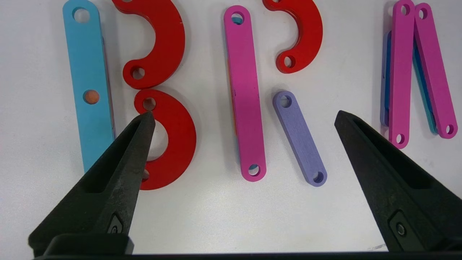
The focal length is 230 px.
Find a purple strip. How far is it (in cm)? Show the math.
Location: (299, 139)
Opposite edges: (279, 91), (320, 186)
Span in pixels = sqrt((320 - 279)^2 + (186 - 91)^2) = 103 px
True span: about 8.8 cm
Depth = focal length * true span / span in pixels = 230 * 8.8 / 103 = 19.7 cm
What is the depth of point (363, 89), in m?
0.21
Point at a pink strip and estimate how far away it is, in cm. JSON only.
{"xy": [245, 93], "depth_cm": 17.7}
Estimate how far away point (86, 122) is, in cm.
15.0
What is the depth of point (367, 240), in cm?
22.1
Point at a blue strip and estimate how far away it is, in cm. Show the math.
Location: (88, 87)
Opposite edges: (73, 86), (108, 82)
Span in pixels = sqrt((108 - 73)^2 + (86 - 82)^2) = 35 px
True span: about 2.1 cm
Depth = focal length * true span / span in pixels = 230 * 2.1 / 35 = 13.8 cm
